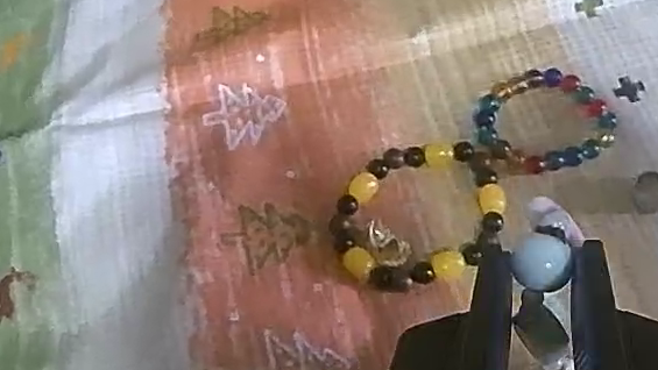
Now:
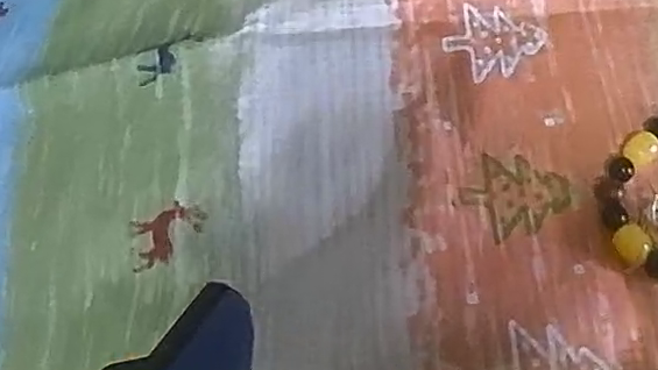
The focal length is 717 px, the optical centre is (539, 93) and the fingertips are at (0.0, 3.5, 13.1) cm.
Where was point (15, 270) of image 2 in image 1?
out of view
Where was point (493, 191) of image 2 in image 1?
[248, 233]
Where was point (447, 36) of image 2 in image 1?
[207, 113]
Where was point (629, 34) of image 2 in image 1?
[352, 95]
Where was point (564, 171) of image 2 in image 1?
[303, 212]
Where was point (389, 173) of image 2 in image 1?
[168, 230]
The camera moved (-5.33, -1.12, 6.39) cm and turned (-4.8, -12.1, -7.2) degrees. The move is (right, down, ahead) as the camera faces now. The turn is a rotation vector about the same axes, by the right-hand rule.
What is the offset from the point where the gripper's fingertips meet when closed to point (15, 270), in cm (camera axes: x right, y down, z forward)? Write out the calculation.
Match in image 1: out of view, so can't triangulate
Depth ≈ 23.6 cm
Right of the camera ≈ -22.1 cm
Down from the camera ≈ 7.5 cm
Offset = (right, down, depth) − fingertips = (-22.1, 7.5, 23.6) − (0.0, 3.5, 13.1) = (-22.1, 4.0, 10.5) cm
Between the fingers? no
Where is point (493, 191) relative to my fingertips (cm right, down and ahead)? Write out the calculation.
Match in image 1: (248, 233)
Lens distortion: too large to triangulate
Depth ≈ 25.9 cm
Right of the camera = (x − centre x) × depth / focal length = (493 − 539) × 25.9 / 717 = -1.7 cm
Down from the camera = (y − centre y) × depth / focal length = (191 − 93) × 25.9 / 717 = 3.5 cm
Offset = (right, down, depth) − fingertips = (-1.7, 3.5, 25.9) − (0.0, 3.5, 13.1) = (-1.7, 0.0, 12.8) cm
Between the fingers? no
